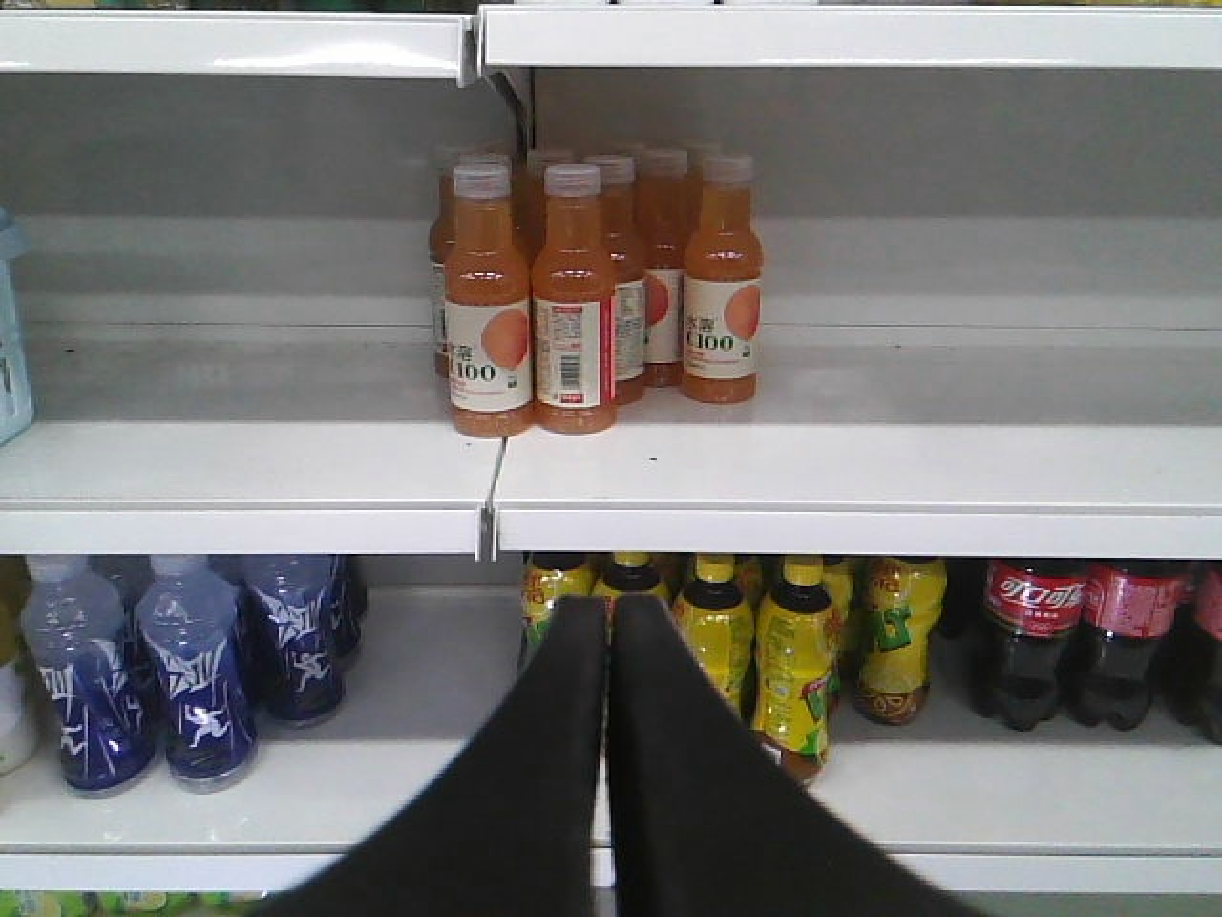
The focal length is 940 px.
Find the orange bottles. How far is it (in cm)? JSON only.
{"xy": [575, 287], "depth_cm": 69.2}
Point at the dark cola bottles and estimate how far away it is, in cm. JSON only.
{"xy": [1116, 660], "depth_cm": 83.3}
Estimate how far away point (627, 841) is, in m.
0.091
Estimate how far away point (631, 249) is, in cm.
74.6
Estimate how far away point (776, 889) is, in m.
0.061
